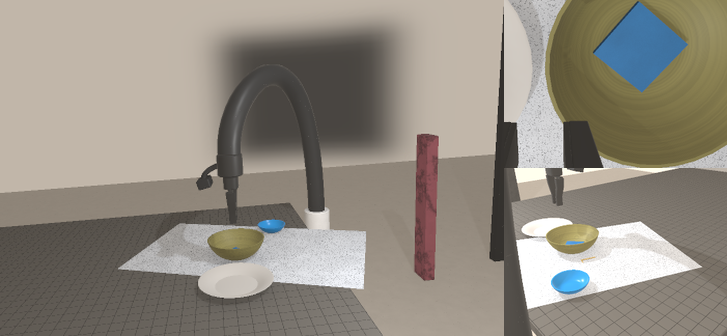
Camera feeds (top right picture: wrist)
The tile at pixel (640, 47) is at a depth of 22 cm.
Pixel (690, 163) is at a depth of 29 cm.
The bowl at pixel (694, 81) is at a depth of 24 cm.
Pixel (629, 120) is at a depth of 24 cm.
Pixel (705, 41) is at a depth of 23 cm.
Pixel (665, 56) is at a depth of 23 cm.
